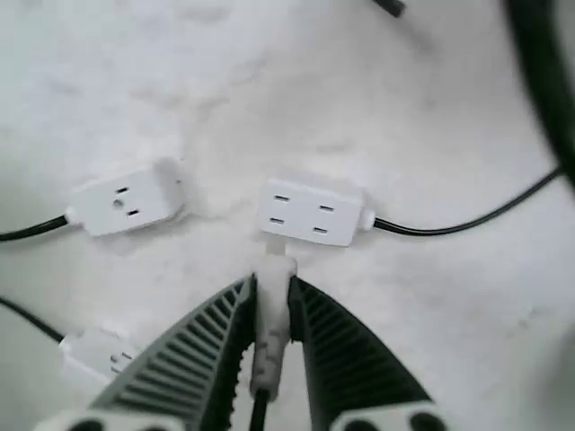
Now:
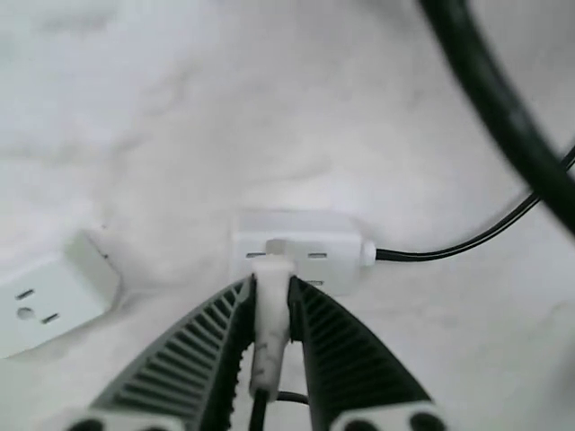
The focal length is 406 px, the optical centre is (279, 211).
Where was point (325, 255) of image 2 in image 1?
[332, 210]
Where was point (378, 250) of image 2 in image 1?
[377, 219]
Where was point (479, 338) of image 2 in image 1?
[464, 321]
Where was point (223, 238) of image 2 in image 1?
[262, 184]
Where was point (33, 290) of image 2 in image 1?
[128, 188]
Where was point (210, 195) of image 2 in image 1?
[258, 149]
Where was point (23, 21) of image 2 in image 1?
out of view
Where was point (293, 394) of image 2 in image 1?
hidden
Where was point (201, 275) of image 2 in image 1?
[241, 210]
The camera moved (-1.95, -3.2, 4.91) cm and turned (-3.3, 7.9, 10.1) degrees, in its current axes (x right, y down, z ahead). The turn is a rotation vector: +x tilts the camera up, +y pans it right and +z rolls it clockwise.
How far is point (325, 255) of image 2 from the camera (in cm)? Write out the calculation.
Same point in image 1: (332, 210)
Lens distortion: small
Without the rotation = (332, 210) rotated by (3.3, -7.9, -10.1) degrees = (273, 182)
Shift in y = 182 - 255 = -73 px
Pixels from centre = 182 - 211 = -29 px
Depth = (focal length * move down - pixels from centre * move ahead) / shift = (406 * (-3.2) - (-29) * 4.91) / (-73) = (-1299.2 - (-142.39)) / (-73) = -1156.81 / (-73) = 15.8 cm
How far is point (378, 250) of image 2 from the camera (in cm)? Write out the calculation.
Same point in image 1: (377, 219)
Lens distortion: small
Without the rotation = (377, 219) rotated by (3.3, -7.9, -10.1) degrees = (318, 184)
Shift in y = 184 - 250 = -66 px
Pixels from centre = 184 - 211 = -27 px
Depth = (focal length * move down - pixels from centre * move ahead) / shift = (406 * (-3.2) - (-27) * 4.91) / (-66) = (-1299.2 - (-132.57)) / (-66) = -1166.63 / (-66) = 17.7 cm
